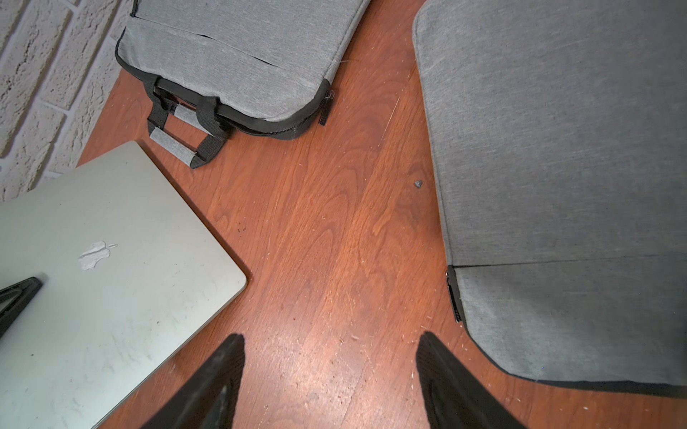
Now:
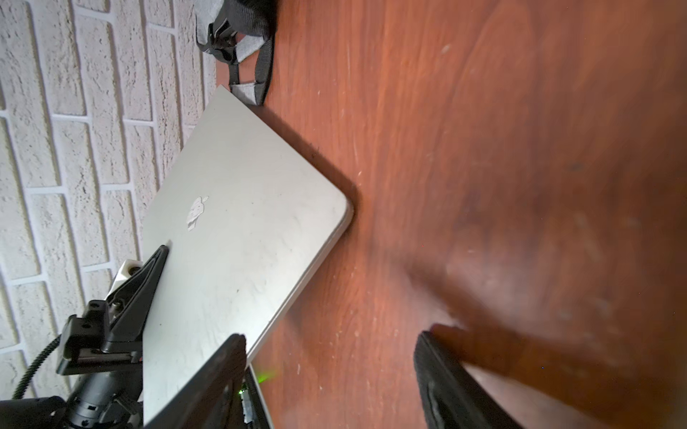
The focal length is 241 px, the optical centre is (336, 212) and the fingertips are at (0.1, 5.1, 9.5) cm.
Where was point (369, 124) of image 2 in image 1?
[279, 235]
